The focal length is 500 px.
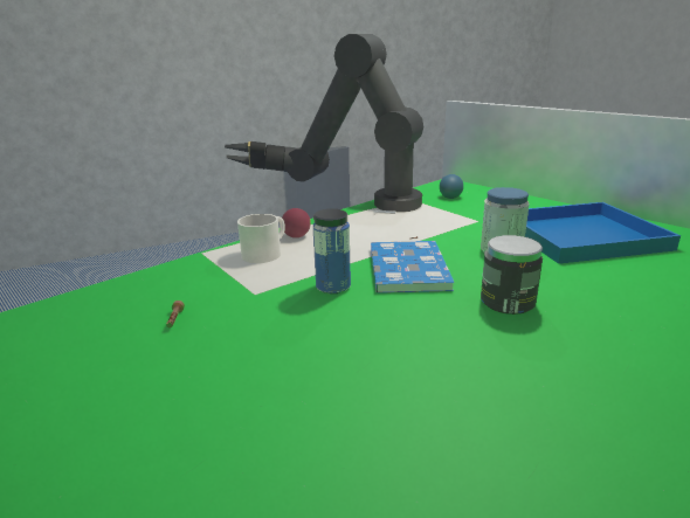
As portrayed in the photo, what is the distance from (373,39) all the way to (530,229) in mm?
584

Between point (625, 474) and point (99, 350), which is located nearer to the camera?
point (625, 474)

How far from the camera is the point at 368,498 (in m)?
0.47

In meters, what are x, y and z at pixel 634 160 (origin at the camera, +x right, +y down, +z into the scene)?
(0.680, -0.231, 1.156)

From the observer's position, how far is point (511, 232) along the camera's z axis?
0.96m

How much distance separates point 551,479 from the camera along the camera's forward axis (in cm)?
48.7

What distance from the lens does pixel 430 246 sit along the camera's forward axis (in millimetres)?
1008

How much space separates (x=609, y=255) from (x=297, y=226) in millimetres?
638

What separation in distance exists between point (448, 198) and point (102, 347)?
94.5cm

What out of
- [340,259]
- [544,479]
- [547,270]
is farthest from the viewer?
[547,270]

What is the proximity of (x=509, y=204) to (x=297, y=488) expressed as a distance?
0.67m

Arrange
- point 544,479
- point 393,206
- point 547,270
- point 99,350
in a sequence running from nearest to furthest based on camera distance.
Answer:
point 544,479
point 99,350
point 547,270
point 393,206

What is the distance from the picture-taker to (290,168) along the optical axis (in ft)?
4.85

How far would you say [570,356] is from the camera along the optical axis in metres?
0.68

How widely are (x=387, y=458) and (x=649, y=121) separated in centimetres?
101.6

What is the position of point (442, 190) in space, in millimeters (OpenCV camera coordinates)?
(266, -188, 1343)

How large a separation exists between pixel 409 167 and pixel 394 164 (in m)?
0.04

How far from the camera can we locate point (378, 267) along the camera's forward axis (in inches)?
36.23

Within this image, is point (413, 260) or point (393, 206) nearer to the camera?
point (413, 260)

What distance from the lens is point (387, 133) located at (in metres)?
1.21

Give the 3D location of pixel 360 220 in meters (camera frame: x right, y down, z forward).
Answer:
(0.039, -0.095, 1.218)

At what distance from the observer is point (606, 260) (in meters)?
0.97
